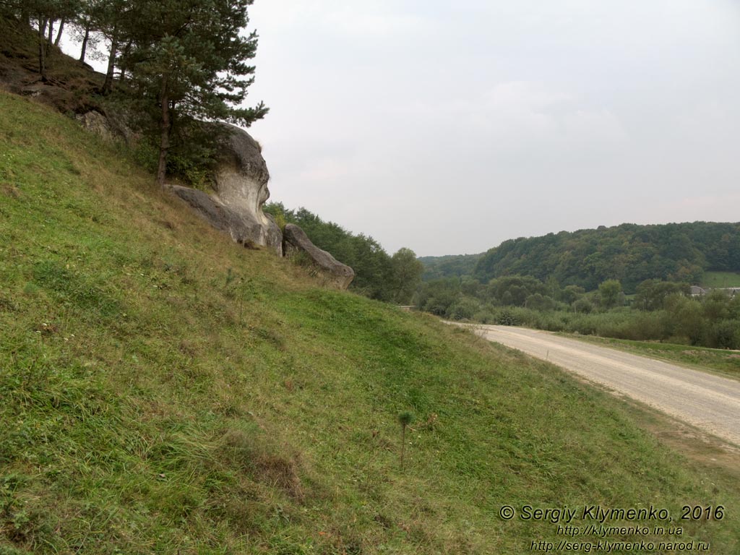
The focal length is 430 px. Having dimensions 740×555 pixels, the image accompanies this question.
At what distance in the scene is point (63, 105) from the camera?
1820 centimetres

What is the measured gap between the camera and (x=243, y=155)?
2102 cm

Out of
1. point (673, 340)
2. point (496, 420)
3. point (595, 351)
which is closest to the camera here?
point (496, 420)

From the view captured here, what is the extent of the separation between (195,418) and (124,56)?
1822cm

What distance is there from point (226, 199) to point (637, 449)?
59.1ft

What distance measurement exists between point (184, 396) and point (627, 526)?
20.2 feet

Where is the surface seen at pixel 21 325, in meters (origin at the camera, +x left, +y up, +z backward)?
(3.98, -0.55, -4.88)

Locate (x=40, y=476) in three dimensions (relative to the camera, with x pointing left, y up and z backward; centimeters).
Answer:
(231, -139, -299)

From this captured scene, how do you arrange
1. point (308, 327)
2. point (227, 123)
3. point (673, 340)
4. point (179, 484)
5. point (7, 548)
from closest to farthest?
1. point (7, 548)
2. point (179, 484)
3. point (308, 327)
4. point (227, 123)
5. point (673, 340)

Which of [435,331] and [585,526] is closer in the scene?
[585,526]

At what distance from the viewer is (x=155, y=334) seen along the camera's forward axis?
6.49 meters

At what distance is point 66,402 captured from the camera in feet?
12.9

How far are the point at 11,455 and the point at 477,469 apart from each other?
18.7 feet

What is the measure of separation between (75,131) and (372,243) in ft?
134

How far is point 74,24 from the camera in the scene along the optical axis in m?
22.7

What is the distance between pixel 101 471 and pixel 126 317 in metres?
3.64

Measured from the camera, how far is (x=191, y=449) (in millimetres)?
4074

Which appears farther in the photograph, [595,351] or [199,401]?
[595,351]

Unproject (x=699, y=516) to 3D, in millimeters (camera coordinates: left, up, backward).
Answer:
(-5014, -3638, -6523)

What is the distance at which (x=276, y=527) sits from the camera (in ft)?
12.0

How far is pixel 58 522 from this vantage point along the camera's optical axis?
8.86ft

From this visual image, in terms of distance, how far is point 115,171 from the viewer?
616 inches

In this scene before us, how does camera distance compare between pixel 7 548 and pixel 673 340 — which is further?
pixel 673 340
